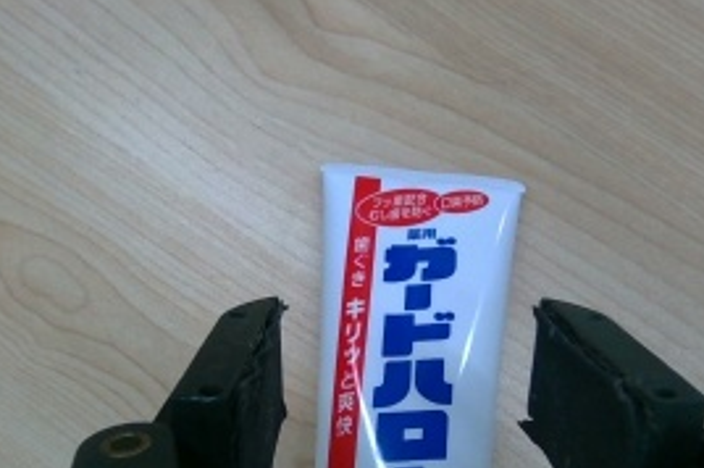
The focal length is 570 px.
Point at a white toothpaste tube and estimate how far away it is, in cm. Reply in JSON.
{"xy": [418, 227], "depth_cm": 16.3}
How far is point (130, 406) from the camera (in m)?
0.169
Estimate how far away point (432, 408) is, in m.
0.148
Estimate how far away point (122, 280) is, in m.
0.176
